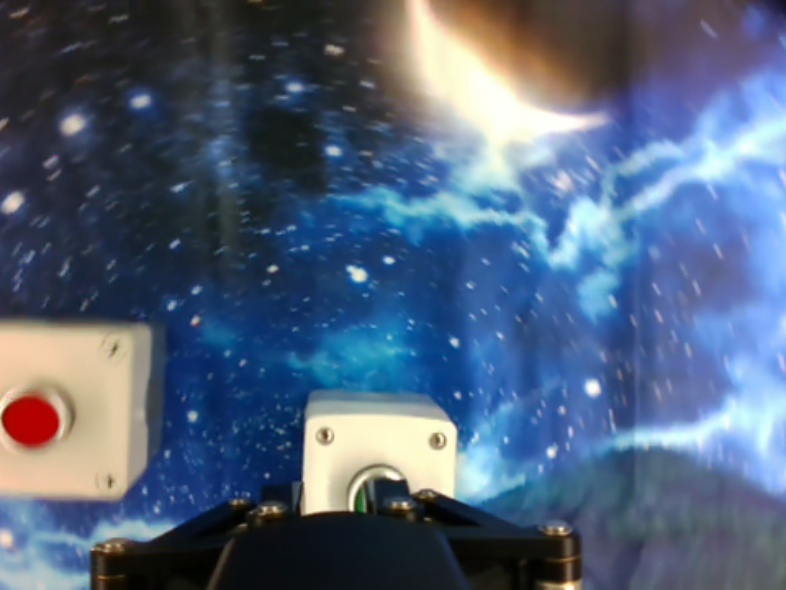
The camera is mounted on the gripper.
* **grip width for the red button:** 2.3 cm
* **lens-to-red button distance:** 31.2 cm
